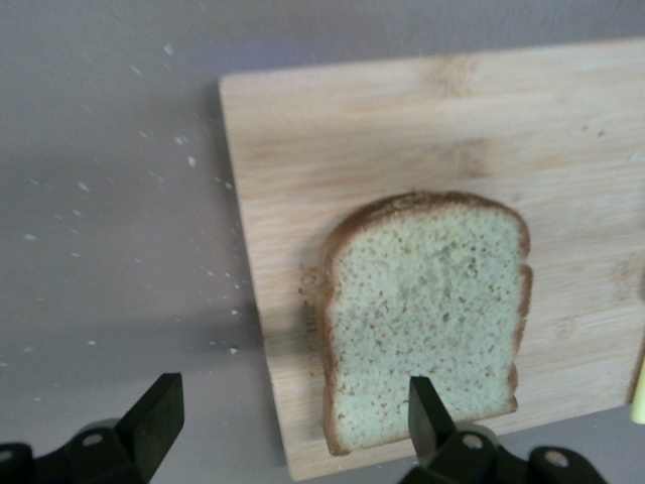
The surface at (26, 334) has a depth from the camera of 0.191m.
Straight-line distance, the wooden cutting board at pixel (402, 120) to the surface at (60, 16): 0.139m.
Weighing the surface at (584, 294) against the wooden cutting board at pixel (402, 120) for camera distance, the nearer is the wooden cutting board at pixel (402, 120).
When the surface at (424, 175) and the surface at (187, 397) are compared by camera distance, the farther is the surface at (187, 397).
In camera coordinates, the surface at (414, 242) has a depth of 0.180m.
